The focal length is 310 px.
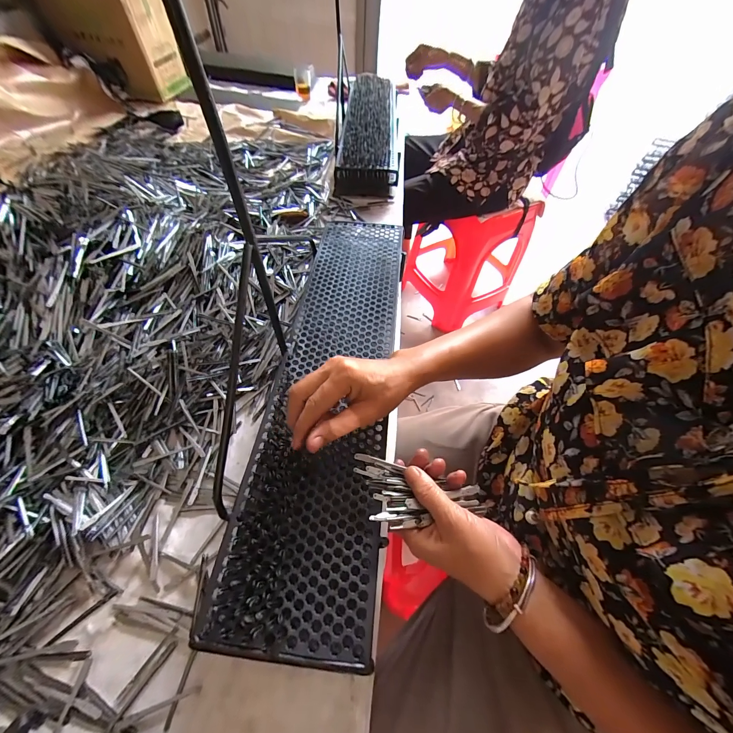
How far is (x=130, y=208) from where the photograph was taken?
18.77 inches

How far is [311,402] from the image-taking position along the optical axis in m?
0.272

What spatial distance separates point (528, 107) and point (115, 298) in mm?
938

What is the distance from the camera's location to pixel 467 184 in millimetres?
922

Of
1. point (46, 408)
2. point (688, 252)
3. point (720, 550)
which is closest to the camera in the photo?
point (720, 550)

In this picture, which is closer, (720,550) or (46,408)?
(720,550)

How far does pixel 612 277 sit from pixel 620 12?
90.1 cm

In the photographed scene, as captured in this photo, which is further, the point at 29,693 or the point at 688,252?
the point at 29,693

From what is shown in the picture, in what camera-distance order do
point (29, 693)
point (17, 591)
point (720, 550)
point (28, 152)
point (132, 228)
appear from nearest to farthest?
point (720, 550)
point (29, 693)
point (17, 591)
point (132, 228)
point (28, 152)

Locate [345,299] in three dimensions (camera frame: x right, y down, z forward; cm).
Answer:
(-3.1, -10.0, 45.5)

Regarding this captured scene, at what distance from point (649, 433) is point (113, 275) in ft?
2.037

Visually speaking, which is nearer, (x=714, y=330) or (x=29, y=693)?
(x=714, y=330)

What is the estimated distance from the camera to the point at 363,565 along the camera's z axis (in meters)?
0.271

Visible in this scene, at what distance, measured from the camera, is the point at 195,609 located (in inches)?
11.89

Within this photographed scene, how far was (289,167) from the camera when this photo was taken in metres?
0.812

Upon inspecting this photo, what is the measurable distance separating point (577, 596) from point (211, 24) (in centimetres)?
258.1

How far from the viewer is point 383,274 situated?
492 mm

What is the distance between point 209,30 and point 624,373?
251.0cm

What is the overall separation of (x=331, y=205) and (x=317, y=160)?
0.752 feet

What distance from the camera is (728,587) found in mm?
150

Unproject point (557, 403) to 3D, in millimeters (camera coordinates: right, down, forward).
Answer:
(163, 31, 263)

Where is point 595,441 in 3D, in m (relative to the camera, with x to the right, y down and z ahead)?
(0.171, 0.056, 0.230)

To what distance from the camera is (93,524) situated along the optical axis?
0.328 meters
